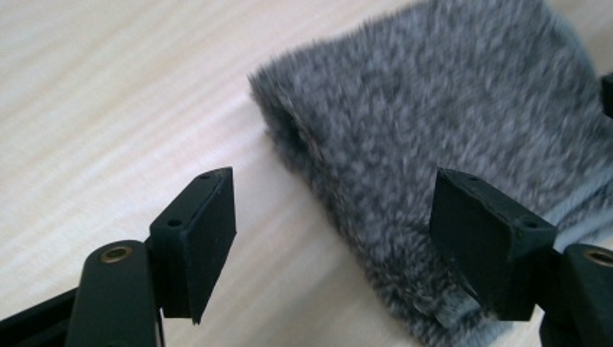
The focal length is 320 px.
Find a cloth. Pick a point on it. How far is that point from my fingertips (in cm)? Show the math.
Where the fingertips would meet: pixel (333, 194), depth ≈ 11.4 cm
Cloth: pixel (404, 166), depth ≈ 12.8 cm
Ahead = object depth - fingertip depth = 12.8 - 11.4 = 1.4 cm
Right of the fingertips ≈ 3.0 cm
Down from the fingertips ≈ -1.0 cm
Total distance = √(ahead² + right² + down²) = √(1.4² + 3.0² + (-1.0)²) = 3.5 cm
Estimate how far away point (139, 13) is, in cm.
18.1
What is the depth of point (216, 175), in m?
0.10
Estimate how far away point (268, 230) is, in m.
0.14
